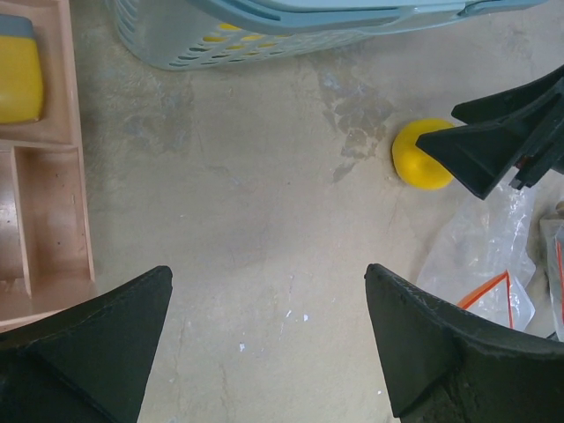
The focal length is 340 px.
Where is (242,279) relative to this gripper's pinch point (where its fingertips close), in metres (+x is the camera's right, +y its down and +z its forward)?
(-0.031, 0.034, 0.159)

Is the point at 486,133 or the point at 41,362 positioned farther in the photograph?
the point at 486,133

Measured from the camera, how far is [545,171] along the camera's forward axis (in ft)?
0.895

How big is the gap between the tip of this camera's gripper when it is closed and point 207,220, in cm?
15.0

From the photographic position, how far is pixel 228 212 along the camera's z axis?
0.295 metres

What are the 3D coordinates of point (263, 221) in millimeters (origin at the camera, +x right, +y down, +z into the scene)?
(-21, 6, 313)

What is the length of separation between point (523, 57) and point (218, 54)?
0.518 m

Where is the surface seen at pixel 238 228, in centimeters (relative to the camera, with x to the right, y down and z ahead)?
(-4.2, 1.2, 30.1)

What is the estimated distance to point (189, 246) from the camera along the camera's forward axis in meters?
0.280

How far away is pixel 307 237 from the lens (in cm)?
34.0

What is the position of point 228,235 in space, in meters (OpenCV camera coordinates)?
(-0.050, 0.018, 0.297)

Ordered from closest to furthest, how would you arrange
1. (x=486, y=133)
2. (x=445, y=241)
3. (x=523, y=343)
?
(x=523, y=343)
(x=486, y=133)
(x=445, y=241)

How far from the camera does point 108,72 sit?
23.7 cm

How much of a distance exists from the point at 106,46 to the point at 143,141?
6.8cm

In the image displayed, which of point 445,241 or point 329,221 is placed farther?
point 445,241

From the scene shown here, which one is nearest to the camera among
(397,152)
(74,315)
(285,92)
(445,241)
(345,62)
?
(74,315)

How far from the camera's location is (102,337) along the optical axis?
0.092 metres

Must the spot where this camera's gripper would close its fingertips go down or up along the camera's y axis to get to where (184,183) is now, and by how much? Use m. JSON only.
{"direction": "up", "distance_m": 0.049}

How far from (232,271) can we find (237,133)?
0.120 m

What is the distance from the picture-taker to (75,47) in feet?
0.742

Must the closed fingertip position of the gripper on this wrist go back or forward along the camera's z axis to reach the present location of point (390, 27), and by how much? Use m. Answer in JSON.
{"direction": "forward", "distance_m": 0.027}

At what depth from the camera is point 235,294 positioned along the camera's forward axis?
1.002ft

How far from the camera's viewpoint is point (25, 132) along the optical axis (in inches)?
7.51

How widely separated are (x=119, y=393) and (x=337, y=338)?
0.304 m

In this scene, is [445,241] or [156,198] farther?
[445,241]

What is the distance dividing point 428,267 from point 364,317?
0.111 meters

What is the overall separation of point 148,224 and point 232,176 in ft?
0.256
